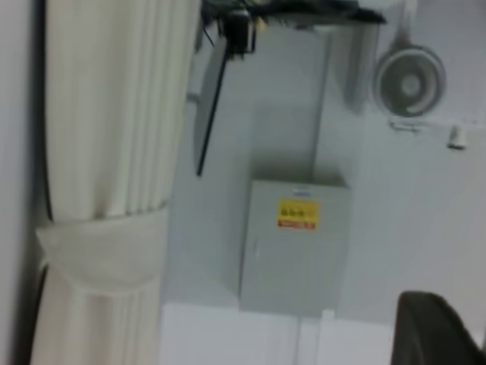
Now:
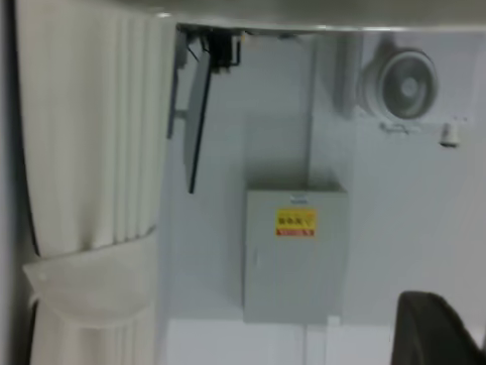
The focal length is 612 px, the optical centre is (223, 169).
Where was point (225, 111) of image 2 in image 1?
[235, 99]
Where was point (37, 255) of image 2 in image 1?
[50, 220]
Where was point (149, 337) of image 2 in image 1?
[154, 309]
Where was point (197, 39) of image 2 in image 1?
[214, 24]
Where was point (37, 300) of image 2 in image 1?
[47, 265]
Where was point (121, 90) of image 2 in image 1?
[144, 63]
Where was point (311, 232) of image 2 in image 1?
[312, 225]
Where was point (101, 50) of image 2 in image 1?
[127, 22]
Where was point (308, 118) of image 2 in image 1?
[317, 112]
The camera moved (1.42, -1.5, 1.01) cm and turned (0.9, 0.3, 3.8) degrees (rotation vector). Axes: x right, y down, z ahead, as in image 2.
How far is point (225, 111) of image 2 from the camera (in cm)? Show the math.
Same point in image 1: (235, 99)
Lens distortion: small
Corrected for the turn = (235, 99) rotated by (-0.9, -0.3, -3.8) degrees = (227, 108)
Parallax in y = 108 - 111 = -3 px, too small to triangulate
Estimated depth ≈ 312.2 cm
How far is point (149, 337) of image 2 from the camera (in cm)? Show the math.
Same point in image 1: (154, 309)
Lens distortion: small
Corrected for the turn = (154, 309) rotated by (-0.9, -0.3, -3.8) degrees = (160, 324)
Parallax in y = 324 - 337 = -13 px
Pixels from centre = 324 - 169 = 155 px
Depth = (focal length × move down - pixels from centre × move ahead) / parallax = (612 × (-1.5) - 155 × 1.01) / (-13) = (-918 - 156.55) / (-13) = -1074.55 / (-13) = 82.7 cm
